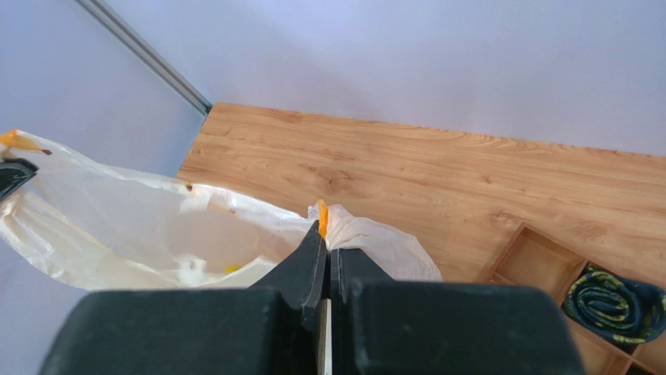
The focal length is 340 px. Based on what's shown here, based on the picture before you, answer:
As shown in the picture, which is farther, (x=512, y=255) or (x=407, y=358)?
(x=512, y=255)

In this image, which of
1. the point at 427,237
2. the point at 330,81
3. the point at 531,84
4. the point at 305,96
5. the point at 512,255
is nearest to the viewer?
the point at 531,84

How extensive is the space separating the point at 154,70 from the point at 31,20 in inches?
9.13

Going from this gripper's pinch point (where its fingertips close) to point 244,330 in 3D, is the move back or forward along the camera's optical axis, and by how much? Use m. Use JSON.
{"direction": "back", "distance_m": 0.118}

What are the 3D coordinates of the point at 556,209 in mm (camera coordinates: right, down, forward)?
(358, 36, 521)

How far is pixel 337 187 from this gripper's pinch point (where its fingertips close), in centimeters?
52.4

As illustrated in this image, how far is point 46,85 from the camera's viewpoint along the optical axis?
0.63 m

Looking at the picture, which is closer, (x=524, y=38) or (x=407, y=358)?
(x=407, y=358)

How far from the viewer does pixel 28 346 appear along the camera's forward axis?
2.265ft

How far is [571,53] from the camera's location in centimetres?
40.2

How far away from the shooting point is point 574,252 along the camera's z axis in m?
0.45

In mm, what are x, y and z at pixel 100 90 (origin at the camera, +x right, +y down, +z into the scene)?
(-486, -203, 706)

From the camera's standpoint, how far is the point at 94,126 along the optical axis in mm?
712

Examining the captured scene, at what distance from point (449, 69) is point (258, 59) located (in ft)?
1.18

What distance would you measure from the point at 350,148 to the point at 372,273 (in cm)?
62.3

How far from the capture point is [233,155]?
80.9cm

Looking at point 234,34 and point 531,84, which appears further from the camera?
point 234,34

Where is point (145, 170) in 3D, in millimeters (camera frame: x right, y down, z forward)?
(-454, -40, 826)

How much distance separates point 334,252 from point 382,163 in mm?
570

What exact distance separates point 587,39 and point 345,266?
45.1cm

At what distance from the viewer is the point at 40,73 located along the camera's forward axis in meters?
0.62

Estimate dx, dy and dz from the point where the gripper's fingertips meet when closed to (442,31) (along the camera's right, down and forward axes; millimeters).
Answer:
(151, -221, 290)

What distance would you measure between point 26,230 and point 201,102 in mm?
726

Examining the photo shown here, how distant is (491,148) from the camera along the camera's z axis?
0.60m

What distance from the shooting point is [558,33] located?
15.12 inches

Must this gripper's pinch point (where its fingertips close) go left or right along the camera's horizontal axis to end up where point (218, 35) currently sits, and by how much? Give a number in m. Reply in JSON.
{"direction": "left", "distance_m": 0.206}

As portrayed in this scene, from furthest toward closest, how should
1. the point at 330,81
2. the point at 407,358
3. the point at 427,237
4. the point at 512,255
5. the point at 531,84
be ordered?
the point at 330,81 → the point at 427,237 → the point at 512,255 → the point at 531,84 → the point at 407,358
